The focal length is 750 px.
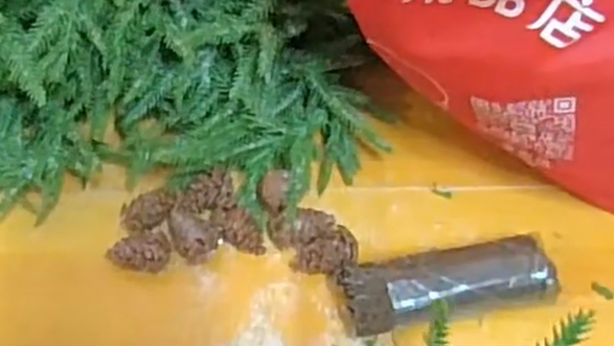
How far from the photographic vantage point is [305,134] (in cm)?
45.2

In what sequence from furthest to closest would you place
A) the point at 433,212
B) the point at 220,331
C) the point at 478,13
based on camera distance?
1. the point at 433,212
2. the point at 220,331
3. the point at 478,13

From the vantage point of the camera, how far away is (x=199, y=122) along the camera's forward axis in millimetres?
451

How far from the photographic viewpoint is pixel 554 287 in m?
0.42

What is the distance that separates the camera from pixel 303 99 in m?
0.48

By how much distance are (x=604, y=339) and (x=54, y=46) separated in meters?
0.34

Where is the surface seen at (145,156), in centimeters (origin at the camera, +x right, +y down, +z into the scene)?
(-9.7, -1.0, 44.5)

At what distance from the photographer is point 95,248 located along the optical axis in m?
0.45

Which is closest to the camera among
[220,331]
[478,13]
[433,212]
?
[478,13]

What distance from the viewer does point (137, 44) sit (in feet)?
1.43

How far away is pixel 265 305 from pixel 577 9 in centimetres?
22.1

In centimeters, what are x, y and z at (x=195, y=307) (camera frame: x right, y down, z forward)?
(-6.3, 7.5, 42.4)

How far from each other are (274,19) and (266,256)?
0.465ft

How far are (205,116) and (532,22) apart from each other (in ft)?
0.65

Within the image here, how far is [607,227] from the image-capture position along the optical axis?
1.514 ft

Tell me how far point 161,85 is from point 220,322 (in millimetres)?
143

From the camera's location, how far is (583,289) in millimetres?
435

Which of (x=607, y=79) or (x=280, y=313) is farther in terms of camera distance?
(x=280, y=313)

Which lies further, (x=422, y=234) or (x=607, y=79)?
(x=422, y=234)

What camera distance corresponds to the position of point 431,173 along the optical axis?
47.2cm

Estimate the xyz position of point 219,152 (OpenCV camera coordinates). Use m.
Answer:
(-0.053, -0.013, 0.446)

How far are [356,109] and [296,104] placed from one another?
0.04m

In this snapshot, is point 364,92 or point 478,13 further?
point 364,92
